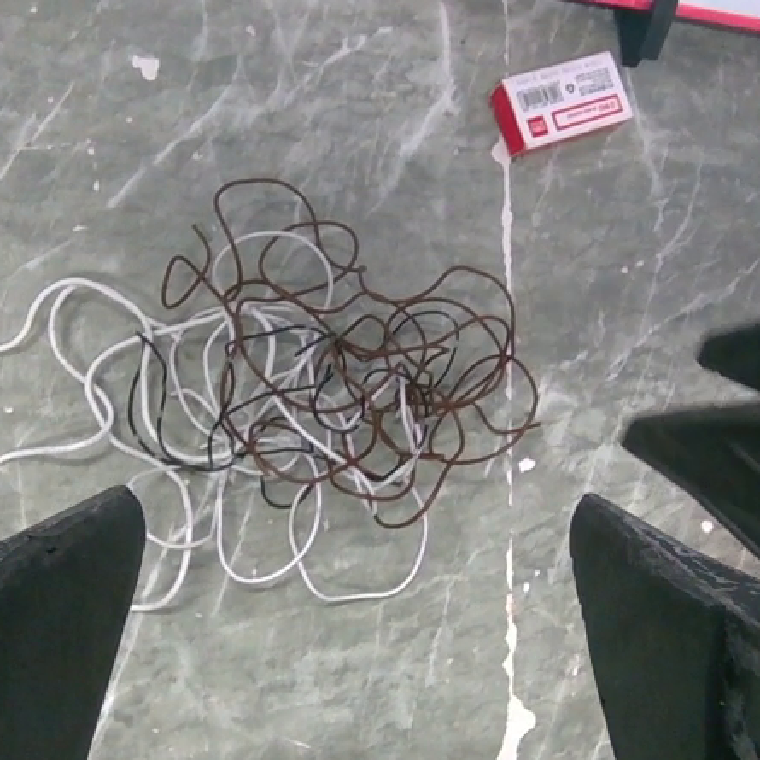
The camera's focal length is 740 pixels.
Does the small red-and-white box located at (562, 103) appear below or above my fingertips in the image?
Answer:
above
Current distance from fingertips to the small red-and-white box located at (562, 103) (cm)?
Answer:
about 30.4 centimeters
